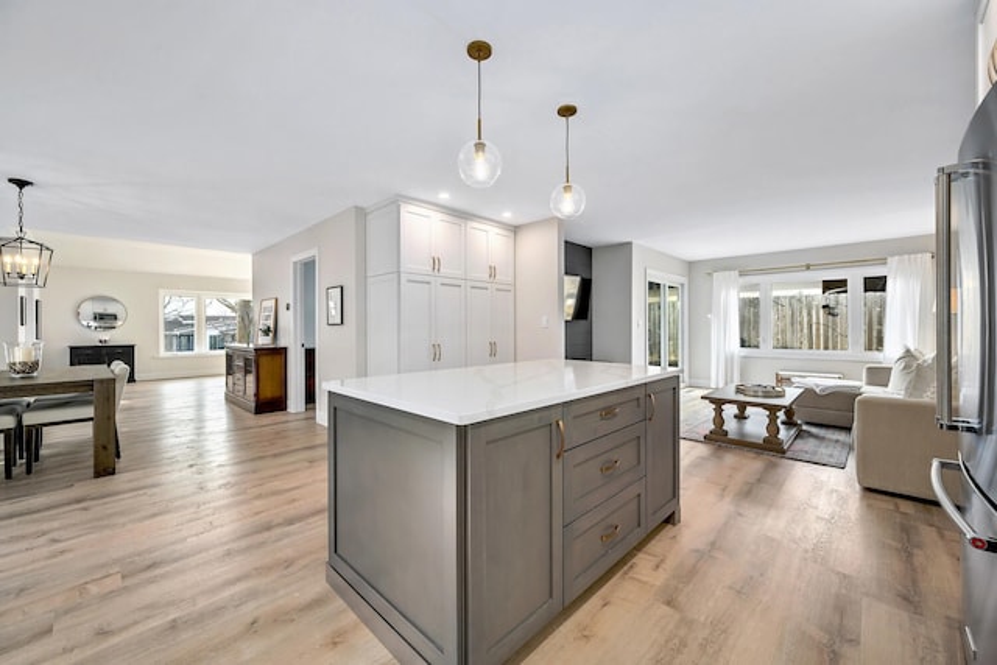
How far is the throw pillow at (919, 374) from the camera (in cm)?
315.4
